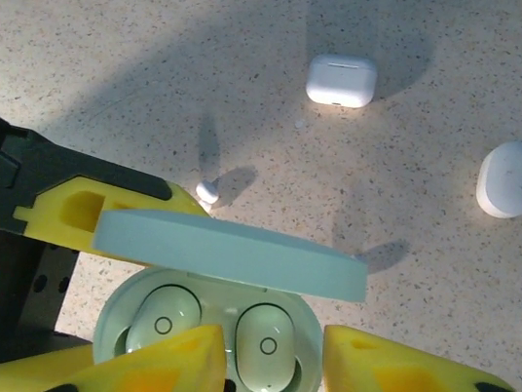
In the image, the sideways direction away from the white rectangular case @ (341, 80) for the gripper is left.
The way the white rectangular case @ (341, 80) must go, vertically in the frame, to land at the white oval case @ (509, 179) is down.
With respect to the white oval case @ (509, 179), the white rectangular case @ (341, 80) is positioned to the left in the frame.
